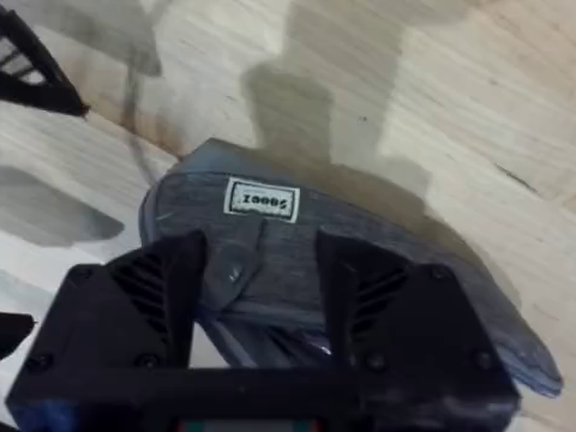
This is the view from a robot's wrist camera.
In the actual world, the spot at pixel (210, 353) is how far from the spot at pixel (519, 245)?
About 21.7 centimeters apart.
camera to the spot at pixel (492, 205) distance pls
About 26.5 centimeters from the camera.
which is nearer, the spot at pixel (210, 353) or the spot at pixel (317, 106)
Should be the spot at pixel (317, 106).
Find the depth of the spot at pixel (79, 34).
Close to 22.7 centimeters.
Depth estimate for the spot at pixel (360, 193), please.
Roughly 26.3 centimeters from the viewpoint.
